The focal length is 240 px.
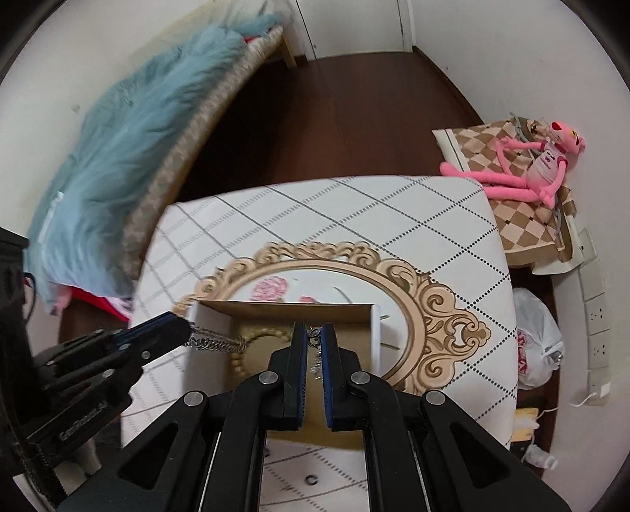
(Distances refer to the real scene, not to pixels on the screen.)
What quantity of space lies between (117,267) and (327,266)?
0.436m

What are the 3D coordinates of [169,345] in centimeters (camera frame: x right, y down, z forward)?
(-9.1, 4.9, 12.9)

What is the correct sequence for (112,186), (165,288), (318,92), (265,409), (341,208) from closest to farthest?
(265,409) → (341,208) → (165,288) → (112,186) → (318,92)

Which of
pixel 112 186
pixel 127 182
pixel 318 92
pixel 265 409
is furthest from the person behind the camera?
pixel 318 92

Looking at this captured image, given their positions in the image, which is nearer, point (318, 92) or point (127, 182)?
point (127, 182)

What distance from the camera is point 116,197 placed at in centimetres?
38.5

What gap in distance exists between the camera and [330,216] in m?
0.314

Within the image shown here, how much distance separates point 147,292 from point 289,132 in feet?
3.590

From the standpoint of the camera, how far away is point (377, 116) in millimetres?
1042

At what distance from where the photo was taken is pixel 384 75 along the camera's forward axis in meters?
1.231

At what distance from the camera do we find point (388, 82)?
3.858 feet

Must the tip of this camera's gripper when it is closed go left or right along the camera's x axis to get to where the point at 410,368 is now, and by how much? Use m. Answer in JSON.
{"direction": "right", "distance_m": 0.099}

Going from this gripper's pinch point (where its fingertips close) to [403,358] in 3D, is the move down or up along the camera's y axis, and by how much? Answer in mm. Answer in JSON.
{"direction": "down", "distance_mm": 57}

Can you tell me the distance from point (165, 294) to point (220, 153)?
1138mm

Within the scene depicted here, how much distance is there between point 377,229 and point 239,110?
1640mm

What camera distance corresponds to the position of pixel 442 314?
0.233 metres

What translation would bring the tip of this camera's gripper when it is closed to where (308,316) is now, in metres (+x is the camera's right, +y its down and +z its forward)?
(-0.006, 0.009, 0.100)

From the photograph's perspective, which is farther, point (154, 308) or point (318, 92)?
point (318, 92)

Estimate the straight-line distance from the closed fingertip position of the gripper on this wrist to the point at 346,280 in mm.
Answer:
153

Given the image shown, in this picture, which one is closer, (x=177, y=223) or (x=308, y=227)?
(x=308, y=227)

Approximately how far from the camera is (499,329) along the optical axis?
206mm

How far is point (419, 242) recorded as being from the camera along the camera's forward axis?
27.0 centimetres

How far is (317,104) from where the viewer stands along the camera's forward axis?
1.193 metres

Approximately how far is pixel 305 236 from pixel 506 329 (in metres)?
0.275

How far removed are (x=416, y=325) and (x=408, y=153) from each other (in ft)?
2.991

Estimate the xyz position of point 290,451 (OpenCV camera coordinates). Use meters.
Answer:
(-0.025, 0.203, 0.211)

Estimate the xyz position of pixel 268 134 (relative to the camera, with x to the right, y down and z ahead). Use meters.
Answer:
(-0.241, -0.725, 1.165)
